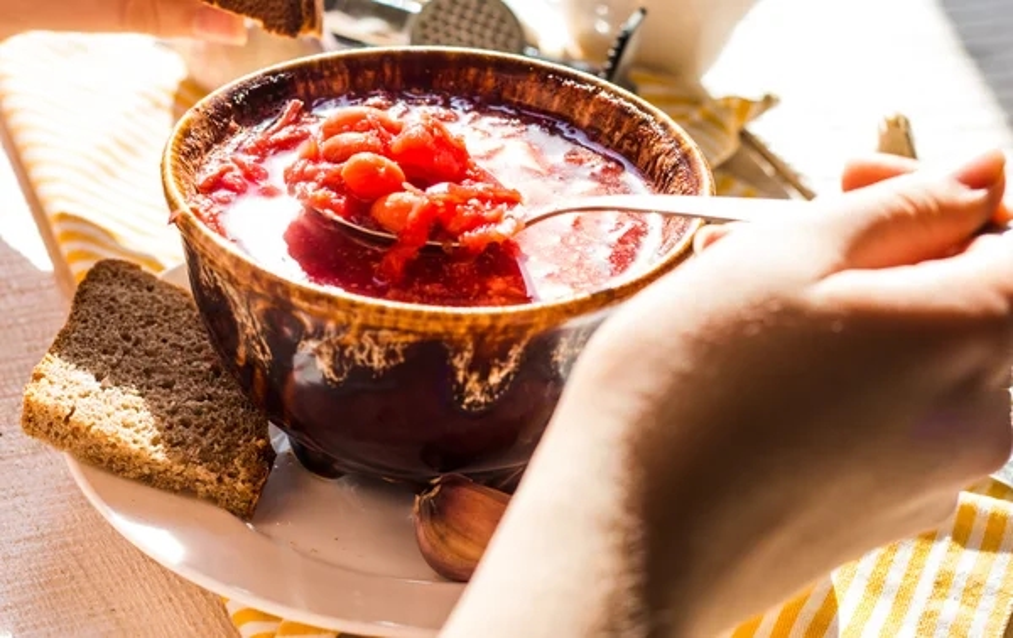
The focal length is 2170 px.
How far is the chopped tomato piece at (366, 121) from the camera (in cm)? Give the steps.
Opposite edges: (319, 128), (403, 123)
Real size parallel to the image plane ≈ 2.4 cm
Size in pixels = √((403 − 319)² + (128 − 123)²) = 84 px
Distance = focal length × real size / size in pixels = 2170 × 2.4 / 84 = 62.0 cm
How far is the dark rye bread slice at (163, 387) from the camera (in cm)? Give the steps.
Opposite edges: (50, 345), (276, 457)
Real size parallel to the image plane ≈ 7.1 cm
Size in pixels = √((276 − 50)² + (457 − 345)²) = 252 px
Distance = focal length × real size / size in pixels = 2170 × 7.1 / 252 = 61.1 cm
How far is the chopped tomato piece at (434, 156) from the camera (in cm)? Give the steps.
Opposite edges: (390, 154), (468, 154)
Real size parallel to the image plane ≈ 2.2 cm
Size in pixels = 468 − 390 = 78 px
Distance = focal length × real size / size in pixels = 2170 × 2.2 / 78 = 61.2 cm
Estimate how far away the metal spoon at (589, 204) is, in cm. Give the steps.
Opposite edges: (344, 229), (803, 204)
Real size parallel to the image plane ≈ 12.5 cm
Size in pixels = √((803 − 344)² + (229 − 204)²) = 460 px
Distance = focal length × real size / size in pixels = 2170 × 12.5 / 460 = 59.0 cm
